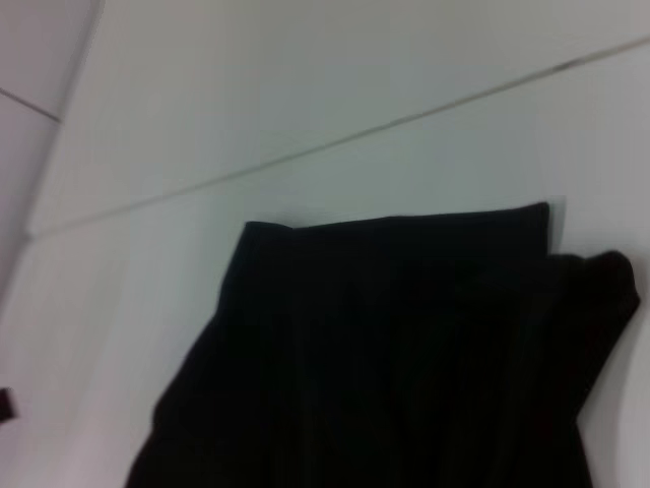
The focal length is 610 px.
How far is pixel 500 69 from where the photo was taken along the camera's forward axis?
37.5 cm

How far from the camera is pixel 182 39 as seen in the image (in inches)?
27.29

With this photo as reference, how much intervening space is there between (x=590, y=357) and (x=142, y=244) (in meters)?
0.430

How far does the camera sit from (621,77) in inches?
12.62

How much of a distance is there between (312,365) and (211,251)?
0.196 metres

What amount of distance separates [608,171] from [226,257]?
0.289 meters

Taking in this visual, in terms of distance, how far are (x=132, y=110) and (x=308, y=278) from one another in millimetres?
431

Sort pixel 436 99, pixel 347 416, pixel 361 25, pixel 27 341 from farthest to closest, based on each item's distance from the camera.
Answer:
pixel 27 341 → pixel 361 25 → pixel 436 99 → pixel 347 416

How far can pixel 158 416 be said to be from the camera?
1.224 feet

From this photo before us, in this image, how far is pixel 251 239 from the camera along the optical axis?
0.447 m

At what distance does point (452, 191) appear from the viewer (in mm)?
365

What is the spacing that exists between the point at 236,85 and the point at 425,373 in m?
0.370

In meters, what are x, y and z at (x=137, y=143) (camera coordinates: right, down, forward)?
(-0.210, -0.111, 0.673)

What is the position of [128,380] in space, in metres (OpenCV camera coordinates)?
(-0.169, 0.112, 0.516)

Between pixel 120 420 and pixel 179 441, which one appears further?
pixel 120 420

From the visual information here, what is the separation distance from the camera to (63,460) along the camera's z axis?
536 millimetres

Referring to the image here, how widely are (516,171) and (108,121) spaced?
0.560 m

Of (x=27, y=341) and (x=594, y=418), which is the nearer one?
(x=594, y=418)

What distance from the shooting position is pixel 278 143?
0.499 metres

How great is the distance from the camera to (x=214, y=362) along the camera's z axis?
0.371 metres

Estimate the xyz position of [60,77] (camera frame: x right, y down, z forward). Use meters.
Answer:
(-0.375, -0.234, 0.862)

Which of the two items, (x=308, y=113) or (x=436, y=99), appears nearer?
(x=436, y=99)

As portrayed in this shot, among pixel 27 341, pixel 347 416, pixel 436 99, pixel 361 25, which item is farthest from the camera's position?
pixel 27 341
